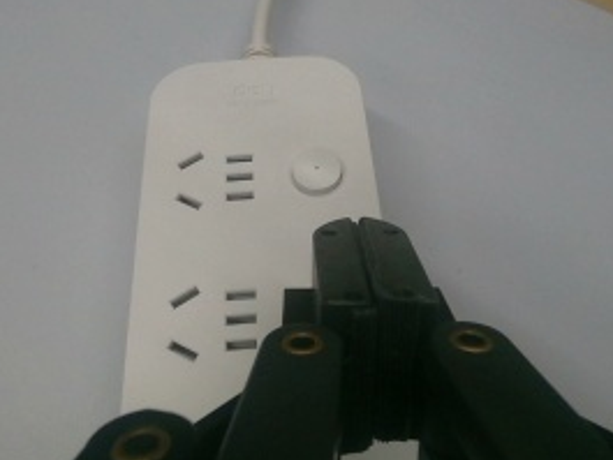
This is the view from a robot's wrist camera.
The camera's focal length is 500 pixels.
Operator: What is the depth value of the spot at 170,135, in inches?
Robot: 6 in
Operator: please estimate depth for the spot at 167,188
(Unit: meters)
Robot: 0.14 m
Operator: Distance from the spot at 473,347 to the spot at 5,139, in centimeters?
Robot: 19 cm
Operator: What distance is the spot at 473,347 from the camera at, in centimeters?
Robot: 7 cm
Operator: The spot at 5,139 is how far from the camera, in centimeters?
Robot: 19 cm
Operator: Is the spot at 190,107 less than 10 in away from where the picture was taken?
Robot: Yes
